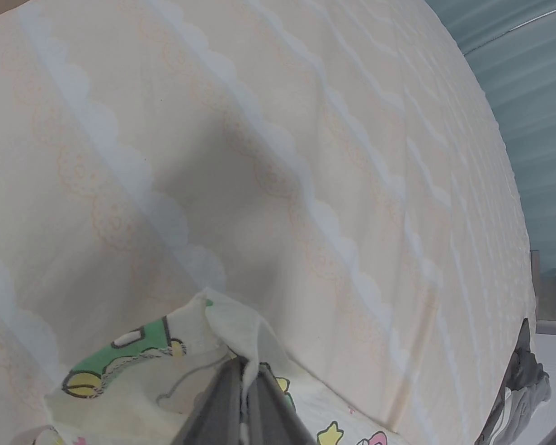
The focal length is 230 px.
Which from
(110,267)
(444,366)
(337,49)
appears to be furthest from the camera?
(444,366)

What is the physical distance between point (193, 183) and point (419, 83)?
0.336 m

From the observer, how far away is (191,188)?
0.103 m

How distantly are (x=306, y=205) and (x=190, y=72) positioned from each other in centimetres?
10.0

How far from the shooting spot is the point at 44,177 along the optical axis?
0.227 ft

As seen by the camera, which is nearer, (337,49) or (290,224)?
(290,224)

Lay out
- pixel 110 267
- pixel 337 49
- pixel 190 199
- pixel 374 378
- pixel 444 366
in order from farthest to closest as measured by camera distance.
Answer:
pixel 444 366 → pixel 337 49 → pixel 374 378 → pixel 190 199 → pixel 110 267

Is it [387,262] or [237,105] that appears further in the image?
[387,262]

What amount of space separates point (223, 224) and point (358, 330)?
0.110 metres

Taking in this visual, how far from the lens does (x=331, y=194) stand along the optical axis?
0.147 meters

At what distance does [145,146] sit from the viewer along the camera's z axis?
9.5 centimetres

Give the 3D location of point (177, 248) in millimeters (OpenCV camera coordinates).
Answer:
(-44, 11, 96)

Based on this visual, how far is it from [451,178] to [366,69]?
17.0cm

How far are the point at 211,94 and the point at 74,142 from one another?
7.4cm

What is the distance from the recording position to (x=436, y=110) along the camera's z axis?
0.284m

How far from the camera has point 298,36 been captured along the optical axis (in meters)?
0.165

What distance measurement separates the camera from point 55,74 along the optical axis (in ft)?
0.247

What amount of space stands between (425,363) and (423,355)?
0.013 metres

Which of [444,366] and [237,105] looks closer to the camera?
[237,105]

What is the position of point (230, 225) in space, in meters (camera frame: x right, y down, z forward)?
(-0.022, 0.001, 0.110)

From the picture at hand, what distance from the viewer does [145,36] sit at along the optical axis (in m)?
0.103

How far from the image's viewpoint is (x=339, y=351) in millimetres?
132

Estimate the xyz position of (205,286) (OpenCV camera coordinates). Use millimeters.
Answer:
(-32, 29, 98)
